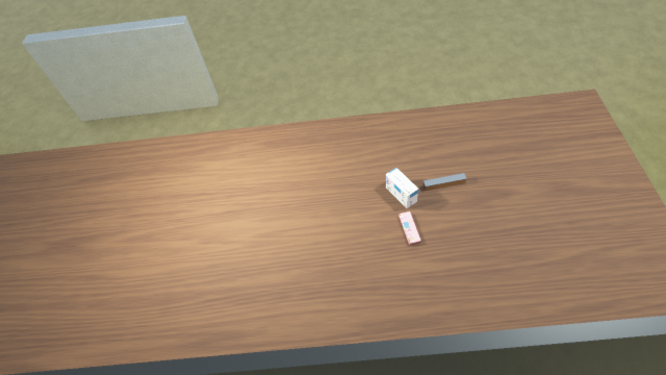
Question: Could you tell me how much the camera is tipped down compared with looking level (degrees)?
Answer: around 53°

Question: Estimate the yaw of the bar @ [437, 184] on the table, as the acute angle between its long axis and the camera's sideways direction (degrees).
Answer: around 9°

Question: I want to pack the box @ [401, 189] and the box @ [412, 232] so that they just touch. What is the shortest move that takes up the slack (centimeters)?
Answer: around 1.6 centimeters

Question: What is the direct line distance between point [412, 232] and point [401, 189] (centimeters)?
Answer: around 10.8 centimeters

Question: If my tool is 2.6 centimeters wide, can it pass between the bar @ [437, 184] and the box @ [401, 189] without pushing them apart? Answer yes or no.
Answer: yes

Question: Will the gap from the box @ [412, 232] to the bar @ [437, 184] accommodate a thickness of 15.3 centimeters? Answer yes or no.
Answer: no

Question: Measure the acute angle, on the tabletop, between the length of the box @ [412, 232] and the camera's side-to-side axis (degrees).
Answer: around 78°

